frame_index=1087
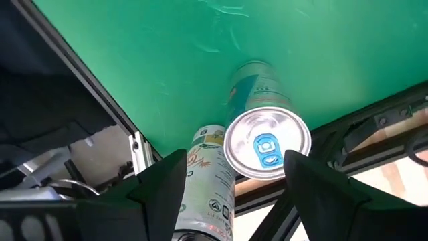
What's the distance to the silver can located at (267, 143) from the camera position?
about 13.1 cm
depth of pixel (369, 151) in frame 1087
about 26.7 cm
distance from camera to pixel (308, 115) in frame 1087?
about 26.3 cm
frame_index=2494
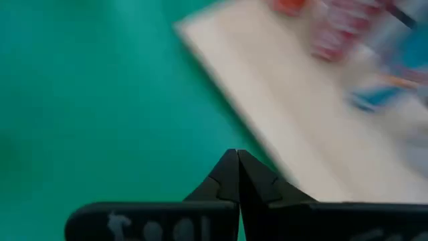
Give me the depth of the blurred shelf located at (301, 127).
about 25.9 cm
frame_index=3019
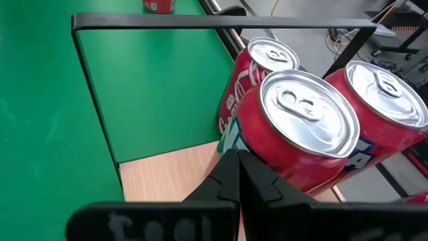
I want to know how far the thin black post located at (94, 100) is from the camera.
about 12.4 cm
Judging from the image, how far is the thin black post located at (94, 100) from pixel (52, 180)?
about 14.7 cm
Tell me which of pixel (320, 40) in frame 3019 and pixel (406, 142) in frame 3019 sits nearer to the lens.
pixel (406, 142) in frame 3019
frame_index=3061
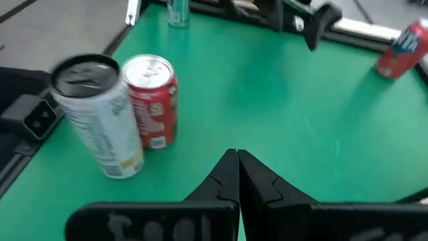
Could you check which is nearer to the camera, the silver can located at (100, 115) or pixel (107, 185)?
the silver can located at (100, 115)
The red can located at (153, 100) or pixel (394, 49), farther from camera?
pixel (394, 49)
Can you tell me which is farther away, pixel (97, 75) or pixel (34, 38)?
pixel (34, 38)
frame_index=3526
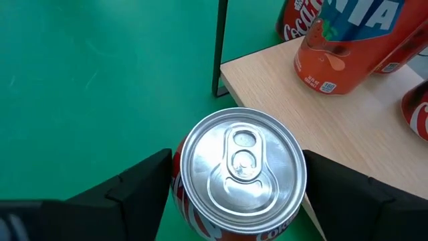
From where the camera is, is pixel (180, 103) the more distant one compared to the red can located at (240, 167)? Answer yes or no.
yes
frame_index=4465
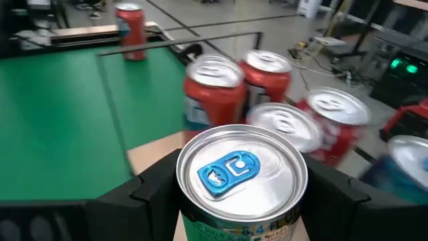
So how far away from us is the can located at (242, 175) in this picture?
about 8.3 cm
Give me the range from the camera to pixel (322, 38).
about 294.7 cm
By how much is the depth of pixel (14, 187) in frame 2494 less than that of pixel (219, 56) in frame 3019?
11.1 cm
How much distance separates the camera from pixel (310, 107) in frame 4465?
about 19.1 cm
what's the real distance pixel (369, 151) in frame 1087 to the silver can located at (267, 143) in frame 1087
about 21.1 cm
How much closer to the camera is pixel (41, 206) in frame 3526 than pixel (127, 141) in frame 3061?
19.4 cm
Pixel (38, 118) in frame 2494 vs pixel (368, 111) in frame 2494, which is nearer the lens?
pixel (368, 111) in frame 2494
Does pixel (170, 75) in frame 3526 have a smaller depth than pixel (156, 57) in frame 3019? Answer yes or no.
yes
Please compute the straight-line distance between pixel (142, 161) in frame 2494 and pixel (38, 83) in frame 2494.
about 22.7 cm
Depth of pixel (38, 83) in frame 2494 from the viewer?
about 33.9 cm
